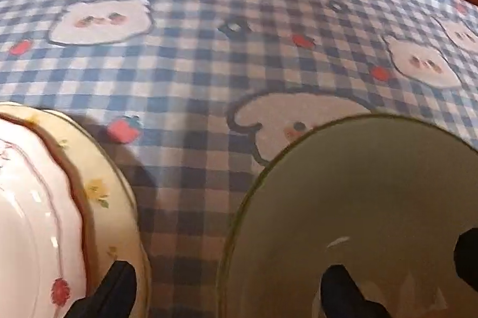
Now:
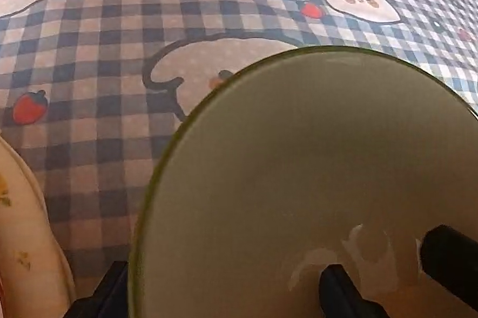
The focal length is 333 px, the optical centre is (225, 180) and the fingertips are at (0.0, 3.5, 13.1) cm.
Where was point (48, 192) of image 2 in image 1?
[138, 204]
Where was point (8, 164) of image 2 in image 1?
[109, 174]
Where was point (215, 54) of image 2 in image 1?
[292, 106]
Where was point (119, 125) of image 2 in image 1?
[203, 157]
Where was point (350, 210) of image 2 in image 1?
[395, 254]
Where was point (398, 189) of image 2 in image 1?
[436, 238]
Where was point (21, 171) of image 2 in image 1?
[119, 181]
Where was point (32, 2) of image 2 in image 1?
[130, 35]
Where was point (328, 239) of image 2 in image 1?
[375, 275]
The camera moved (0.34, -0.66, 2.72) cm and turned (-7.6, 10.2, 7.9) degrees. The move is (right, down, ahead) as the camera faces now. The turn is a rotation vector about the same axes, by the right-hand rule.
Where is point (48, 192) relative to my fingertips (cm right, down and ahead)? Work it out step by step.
Same point in image 1: (138, 204)
Lens distortion: too large to triangulate
Depth ~ 15.3 cm
Right of the camera ~ -9.0 cm
Down from the camera ~ 0.6 cm
From the fingertips = (right, down, depth) - fingertips = (-9.0, 0.6, 15.3) - (0.0, 3.5, 13.1) = (-9.0, -2.9, 2.2) cm
Would the fingertips close on that exact spot? no
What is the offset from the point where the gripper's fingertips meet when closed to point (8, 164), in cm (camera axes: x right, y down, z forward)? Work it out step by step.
Same point in image 1: (109, 174)
Lens distortion: too large to triangulate
Depth ~ 11.1 cm
Right of the camera ~ -8.6 cm
Down from the camera ~ -0.6 cm
From the fingertips = (right, down, depth) - fingertips = (-8.6, -0.6, 11.1) - (0.0, 3.5, 13.1) = (-8.6, -4.1, -2.0) cm
Would the fingertips close on that exact spot? no
